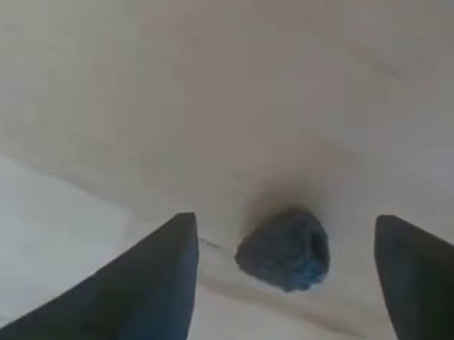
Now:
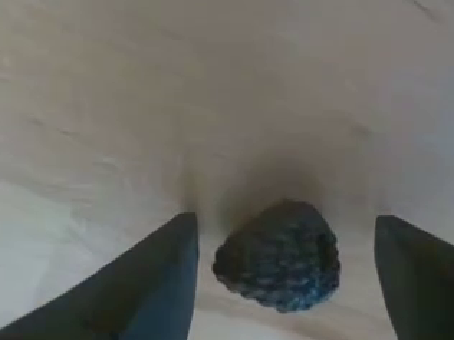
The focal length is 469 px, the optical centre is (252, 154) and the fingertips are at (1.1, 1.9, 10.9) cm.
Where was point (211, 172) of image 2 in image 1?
[231, 186]
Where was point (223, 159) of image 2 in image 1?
[239, 177]
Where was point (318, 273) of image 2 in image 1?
[316, 262]
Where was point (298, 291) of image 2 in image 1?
[300, 276]
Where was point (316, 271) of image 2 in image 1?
[314, 261]
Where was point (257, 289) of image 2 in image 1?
[268, 273]
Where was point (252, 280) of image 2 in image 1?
[263, 266]
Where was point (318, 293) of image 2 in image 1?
[317, 279]
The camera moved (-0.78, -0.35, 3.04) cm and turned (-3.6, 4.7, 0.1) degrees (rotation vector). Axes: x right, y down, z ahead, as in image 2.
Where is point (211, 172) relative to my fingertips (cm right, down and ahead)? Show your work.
Match in image 1: (231, 186)
Lens distortion: small
Without the rotation = (231, 186) rotated by (3.6, -4.7, -0.1) degrees = (192, 157)
Parallax in x = 192 - 211 = -19 px
Pixels from centre = 192 - 252 = -60 px
Depth = (focal length * move right - pixels from centre * move ahead) / parallax = (469 * (-0.78) - (-60) * 3.04) / (-19) = (-365.82 - (-182.4)) / (-19) = -183.42 / (-19) = 9.7 cm
Right of the camera = (x - centre x) * depth / focal length = (211 - 252) * 9.7 / 469 = -0.8 cm
Down from the camera = (y - centre y) * depth / focal length = (172 - 154) * 9.7 / 469 = 0.4 cm
Offset = (right, down, depth) - fingertips = (-0.8, 0.4, 9.7) - (1.1, 1.9, 10.9) = (-1.9, -1.5, -1.2) cm
Between the fingers? no
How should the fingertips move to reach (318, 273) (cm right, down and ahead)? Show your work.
Match in image 1: (316, 262)
Lens distortion: small
Without the rotation = (316, 262) rotated by (3.6, -4.7, -0.1) degrees = (277, 231)
Parallax in y = 231 - 273 = -42 px
Pixels from centre = 231 - 154 = 77 px
Depth = (focal length * move down - pixels from centre * move ahead) / parallax = (469 * (-0.35) - 77 * 3.04) / (-42) = (-164.15 - 234.08) / (-42) = -398.23 / (-42) = 9.5 cm
Right of the camera = (x - centre x) * depth / focal length = (318 - 252) * 9.5 / 469 = 1.3 cm
Down from the camera = (y - centre y) * depth / focal length = (273 - 154) * 9.5 / 469 = 2.4 cm
Offset = (right, down, depth) - fingertips = (1.3, 2.4, 9.5) - (1.1, 1.9, 10.9) = (0.2, 0.5, -1.4) cm
Between the fingers? yes
